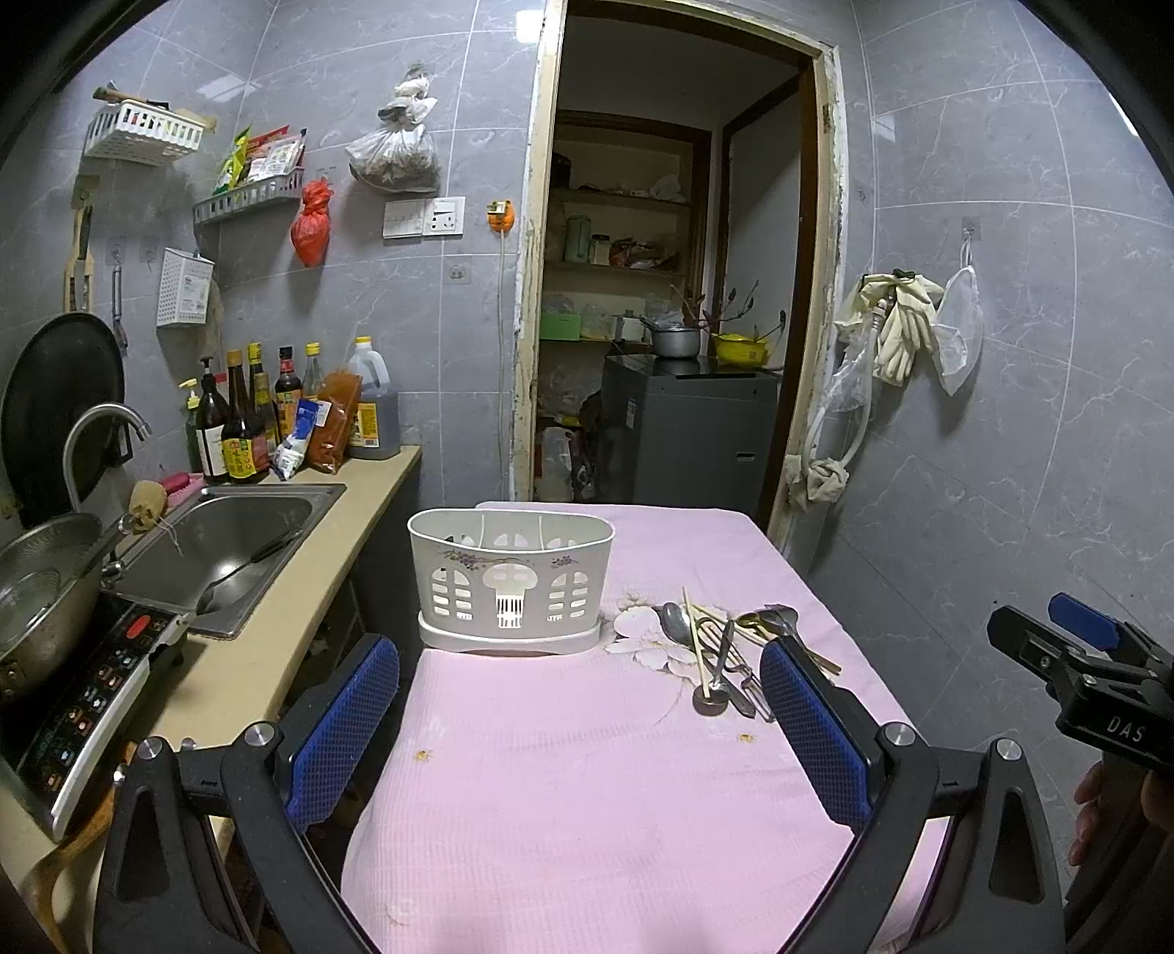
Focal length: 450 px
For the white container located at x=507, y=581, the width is 17 cm.
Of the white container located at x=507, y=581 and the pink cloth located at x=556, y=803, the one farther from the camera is the white container.
